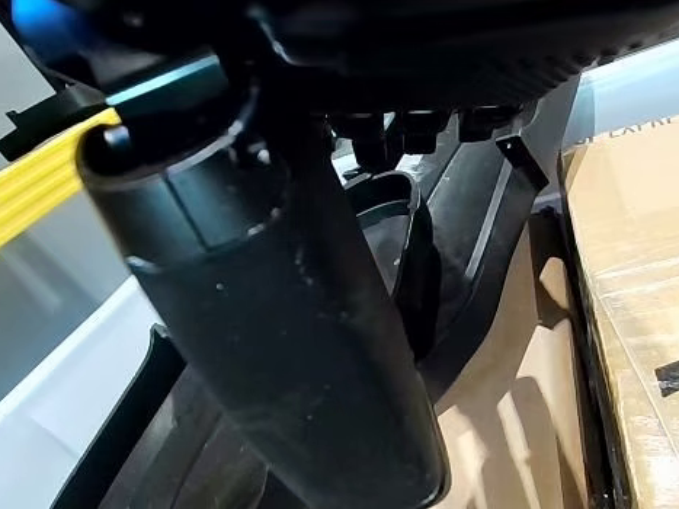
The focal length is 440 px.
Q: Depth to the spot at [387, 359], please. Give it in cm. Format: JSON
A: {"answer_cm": 6.9}
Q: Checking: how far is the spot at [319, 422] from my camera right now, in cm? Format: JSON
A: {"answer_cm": 6.9}
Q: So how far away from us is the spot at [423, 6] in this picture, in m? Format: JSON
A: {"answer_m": 0.045}
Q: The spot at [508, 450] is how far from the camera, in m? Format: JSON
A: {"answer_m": 0.169}
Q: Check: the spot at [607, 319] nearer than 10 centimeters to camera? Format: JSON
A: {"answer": false}
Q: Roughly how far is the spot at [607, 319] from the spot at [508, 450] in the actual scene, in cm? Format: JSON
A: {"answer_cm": 6.6}
